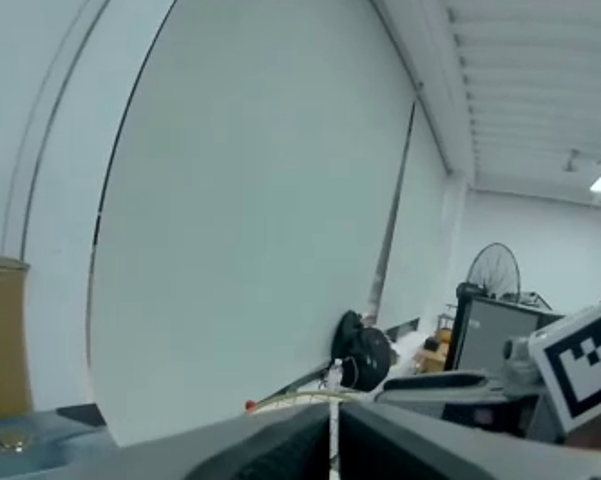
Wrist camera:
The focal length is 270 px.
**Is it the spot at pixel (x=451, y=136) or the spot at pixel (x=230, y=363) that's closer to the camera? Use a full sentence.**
Of the spot at pixel (x=451, y=136) and the spot at pixel (x=230, y=363), the lower depth value goes to the spot at pixel (x=230, y=363).

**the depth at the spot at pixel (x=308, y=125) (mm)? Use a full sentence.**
The estimated depth of the spot at pixel (x=308, y=125) from the camera is 981 mm.

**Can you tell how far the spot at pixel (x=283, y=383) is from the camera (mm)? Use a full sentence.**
The camera is separated from the spot at pixel (x=283, y=383) by 1064 mm.

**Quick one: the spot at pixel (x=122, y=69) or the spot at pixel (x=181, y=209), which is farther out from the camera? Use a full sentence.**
In this photo, of the spot at pixel (x=181, y=209) and the spot at pixel (x=122, y=69), the more distant one is the spot at pixel (x=181, y=209).

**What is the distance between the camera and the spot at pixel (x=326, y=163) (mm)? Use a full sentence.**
The spot at pixel (x=326, y=163) appears at a camera distance of 1111 mm.

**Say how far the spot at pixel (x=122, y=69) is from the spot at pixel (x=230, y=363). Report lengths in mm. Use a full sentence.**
As the crow flies, the spot at pixel (x=122, y=69) to the spot at pixel (x=230, y=363) is 802 mm.

